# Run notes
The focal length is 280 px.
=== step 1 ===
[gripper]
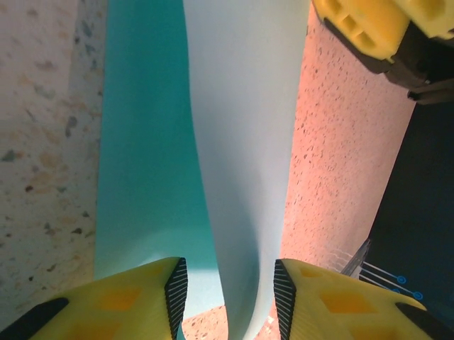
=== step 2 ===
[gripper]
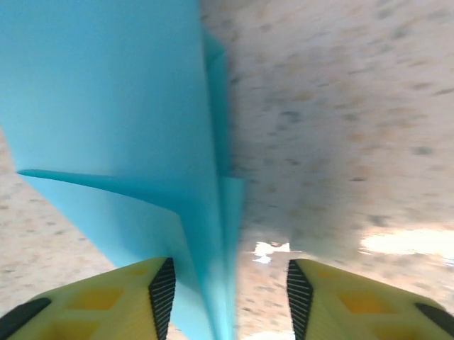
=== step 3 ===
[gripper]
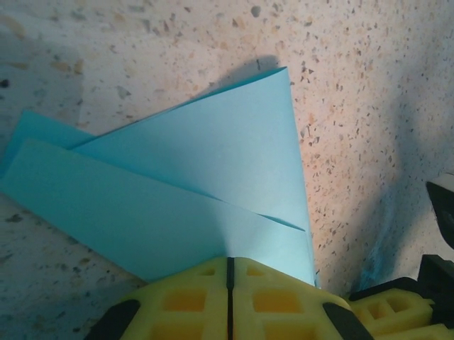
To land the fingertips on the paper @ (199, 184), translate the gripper one centimetre to the left, three centimetres up and zero centimetres forward.
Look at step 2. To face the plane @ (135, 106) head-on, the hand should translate four centimetres to the left and five centimetres up.
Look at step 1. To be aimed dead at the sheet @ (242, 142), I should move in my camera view up.
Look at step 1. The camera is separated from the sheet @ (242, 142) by twelve centimetres.
